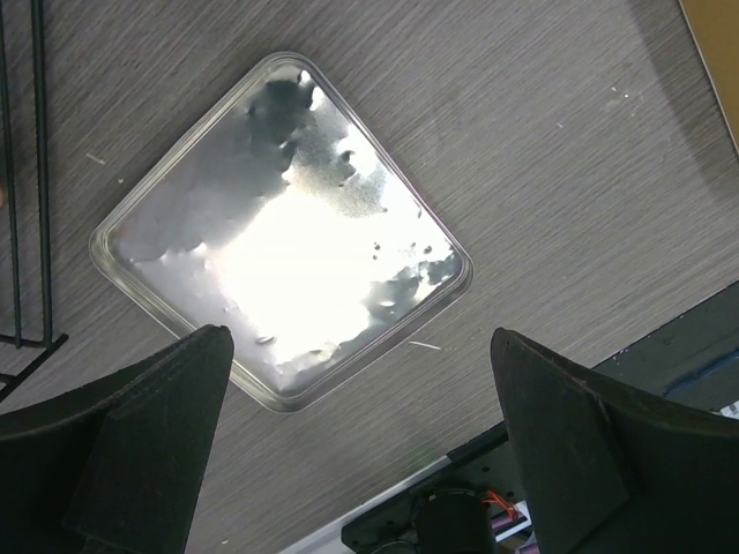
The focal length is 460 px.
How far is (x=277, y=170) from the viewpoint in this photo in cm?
27.1

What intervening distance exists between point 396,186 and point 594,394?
0.208 metres

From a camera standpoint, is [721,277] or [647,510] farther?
[721,277]

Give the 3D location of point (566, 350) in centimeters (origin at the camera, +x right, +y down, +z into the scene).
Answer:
(14.6, 5.3, 33.7)

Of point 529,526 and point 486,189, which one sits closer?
point 486,189

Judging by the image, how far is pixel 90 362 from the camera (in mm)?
326

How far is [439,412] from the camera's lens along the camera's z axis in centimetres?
35.8

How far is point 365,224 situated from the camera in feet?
0.945

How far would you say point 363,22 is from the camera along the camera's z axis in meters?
0.240

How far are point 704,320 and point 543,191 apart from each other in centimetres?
16.8

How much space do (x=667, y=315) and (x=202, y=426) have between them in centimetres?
33.3

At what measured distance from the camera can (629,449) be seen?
0.073m

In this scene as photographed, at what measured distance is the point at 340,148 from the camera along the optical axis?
267 mm

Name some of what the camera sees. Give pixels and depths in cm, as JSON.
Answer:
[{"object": "silver tray", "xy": [283, 231], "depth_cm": 28.8}]

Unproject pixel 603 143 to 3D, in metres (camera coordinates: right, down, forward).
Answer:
(0.141, -0.082, 0.272)

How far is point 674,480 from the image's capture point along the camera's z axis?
0.205 feet

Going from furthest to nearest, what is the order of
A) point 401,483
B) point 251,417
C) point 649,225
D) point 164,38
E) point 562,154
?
point 401,483 > point 251,417 > point 649,225 > point 562,154 > point 164,38

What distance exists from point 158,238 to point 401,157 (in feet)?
0.527
